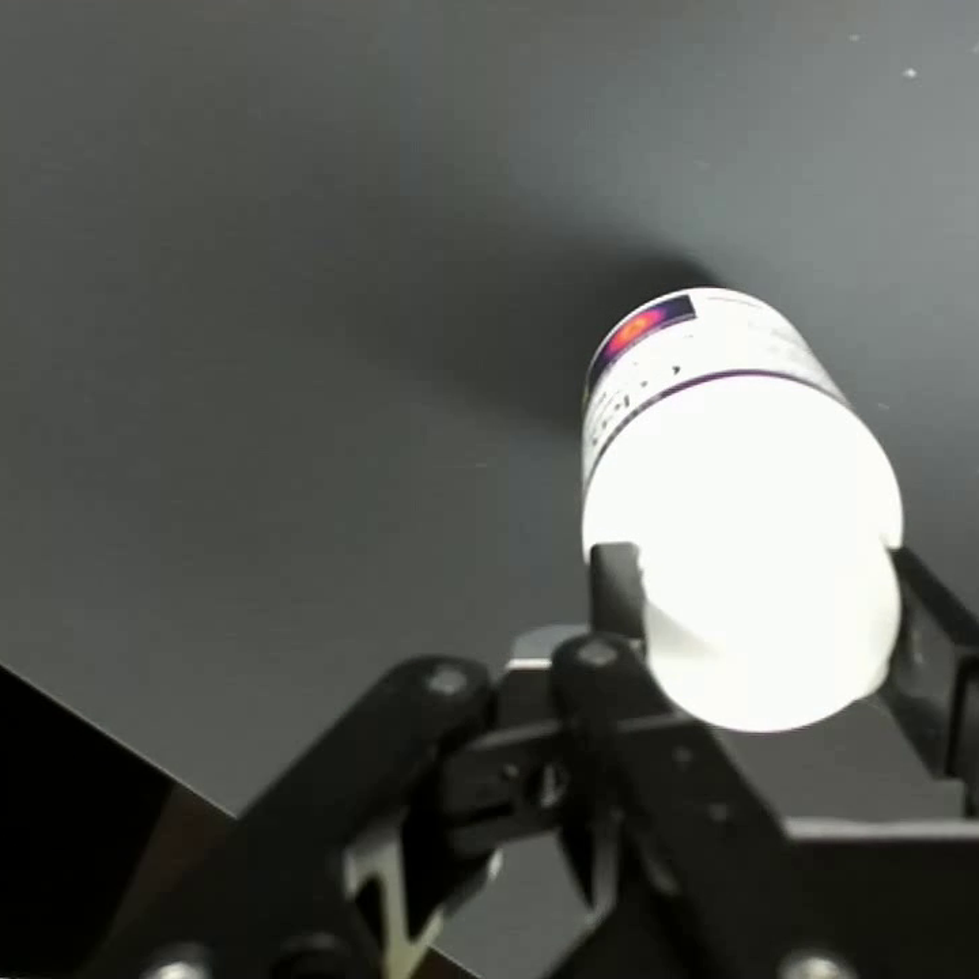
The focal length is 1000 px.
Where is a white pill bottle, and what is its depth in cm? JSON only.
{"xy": [740, 473], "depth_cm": 15.7}
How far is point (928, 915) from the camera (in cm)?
8.5
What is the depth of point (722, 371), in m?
0.172
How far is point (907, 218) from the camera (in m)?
0.251
